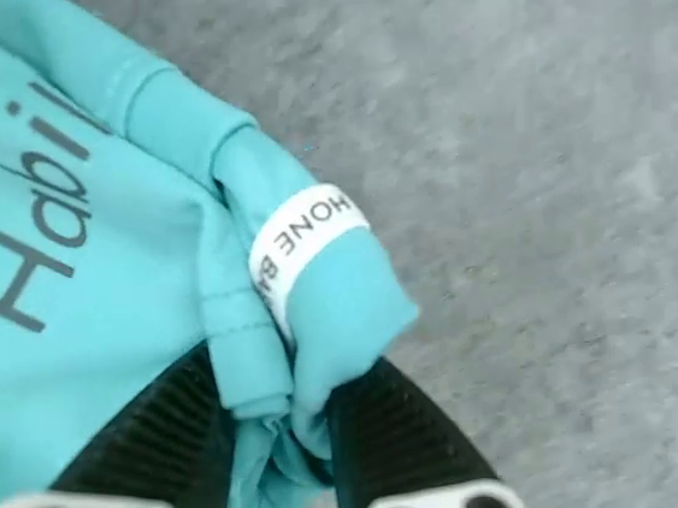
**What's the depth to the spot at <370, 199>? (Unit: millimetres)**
Approx. 168 millimetres

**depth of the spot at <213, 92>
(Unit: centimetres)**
Approx. 15.0 centimetres

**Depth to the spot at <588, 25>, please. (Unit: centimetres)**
Approx. 17.6 centimetres

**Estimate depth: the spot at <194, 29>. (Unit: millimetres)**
Approx. 148 millimetres

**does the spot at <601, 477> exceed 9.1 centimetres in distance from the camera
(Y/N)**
Y

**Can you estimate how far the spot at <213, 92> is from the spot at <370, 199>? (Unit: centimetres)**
Approx. 5.5 centimetres

